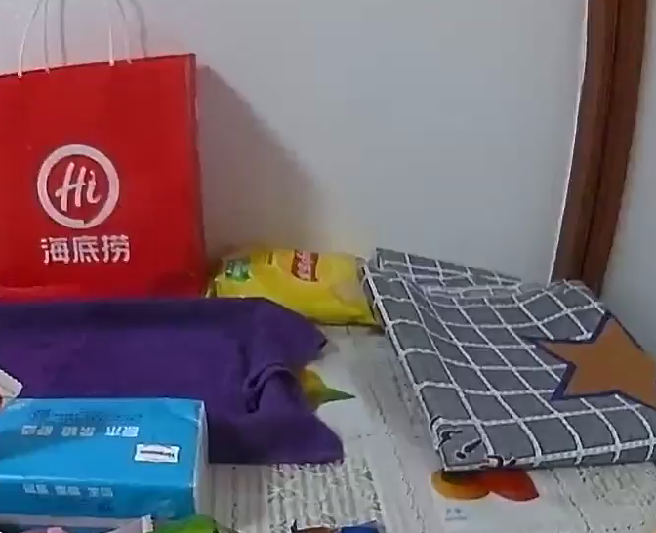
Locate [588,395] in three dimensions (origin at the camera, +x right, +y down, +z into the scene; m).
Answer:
(0.232, 0.104, 0.490)

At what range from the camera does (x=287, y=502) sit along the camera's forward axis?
38.0cm

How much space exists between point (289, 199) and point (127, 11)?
0.283 metres

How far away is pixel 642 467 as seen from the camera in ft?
1.423

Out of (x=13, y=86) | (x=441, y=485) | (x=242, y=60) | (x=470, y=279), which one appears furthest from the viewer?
(x=470, y=279)

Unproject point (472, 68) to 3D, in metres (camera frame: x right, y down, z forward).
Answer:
(0.168, -0.232, 0.657)

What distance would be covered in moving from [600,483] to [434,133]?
42.5cm

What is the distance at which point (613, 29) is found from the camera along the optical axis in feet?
1.991

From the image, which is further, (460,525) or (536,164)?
(536,164)

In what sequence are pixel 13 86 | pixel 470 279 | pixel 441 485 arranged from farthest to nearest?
pixel 470 279 > pixel 13 86 > pixel 441 485

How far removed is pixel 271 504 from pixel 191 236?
289mm

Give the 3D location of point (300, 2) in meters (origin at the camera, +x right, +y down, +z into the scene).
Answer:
(-0.023, -0.286, 0.605)

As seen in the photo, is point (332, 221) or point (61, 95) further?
point (332, 221)

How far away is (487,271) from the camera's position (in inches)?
29.08

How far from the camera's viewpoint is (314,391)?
50.3cm

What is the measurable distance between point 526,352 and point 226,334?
11.59 inches

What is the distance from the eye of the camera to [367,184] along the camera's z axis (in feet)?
2.293

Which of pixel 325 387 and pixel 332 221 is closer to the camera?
pixel 325 387

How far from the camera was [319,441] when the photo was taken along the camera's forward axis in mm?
430

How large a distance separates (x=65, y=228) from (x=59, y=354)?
0.126 meters

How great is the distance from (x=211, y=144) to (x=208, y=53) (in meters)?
0.105

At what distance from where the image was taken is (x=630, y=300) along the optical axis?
64.5cm

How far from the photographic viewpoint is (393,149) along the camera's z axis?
685 millimetres
